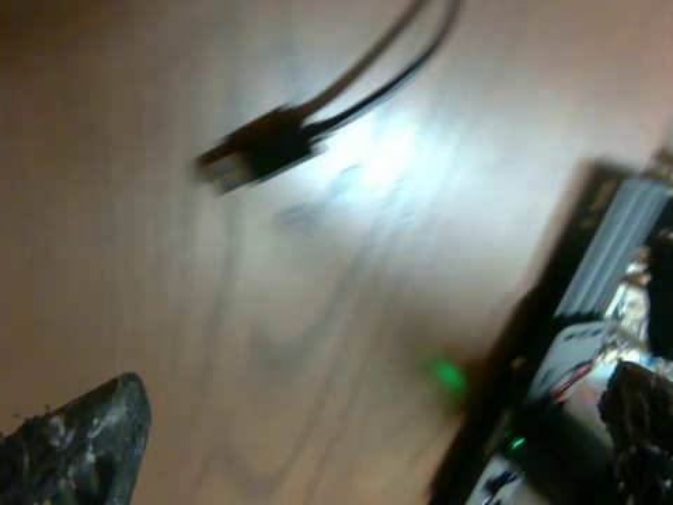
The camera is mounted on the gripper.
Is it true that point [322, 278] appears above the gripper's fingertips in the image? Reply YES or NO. YES.
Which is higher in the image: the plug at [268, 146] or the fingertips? The plug at [268, 146] is higher in the image.
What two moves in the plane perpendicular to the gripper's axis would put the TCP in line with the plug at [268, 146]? Move 3.6 cm left and 3.7 cm up.
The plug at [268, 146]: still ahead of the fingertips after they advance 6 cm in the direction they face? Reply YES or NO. YES
